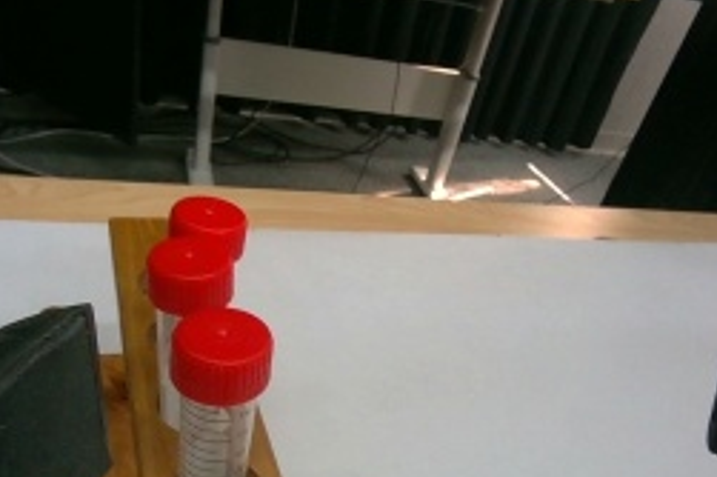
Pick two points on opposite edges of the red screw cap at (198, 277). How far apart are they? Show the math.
True span ~ 2.0 cm
Endpoints: (147, 277), (232, 277)
Apparent span = 232 - 147 = 85 px
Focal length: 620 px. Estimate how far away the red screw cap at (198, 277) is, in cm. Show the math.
Depth = focal length * true span / apparent span = 620 * 2.0 / 85 = 14.6 cm
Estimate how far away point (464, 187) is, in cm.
213.1
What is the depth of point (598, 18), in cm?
229.6
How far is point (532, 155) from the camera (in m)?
2.529
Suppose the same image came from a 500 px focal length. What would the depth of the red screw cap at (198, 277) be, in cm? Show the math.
Depth = focal length * true span / apparent span = 500 * 2.0 / 85 = 11.8 cm
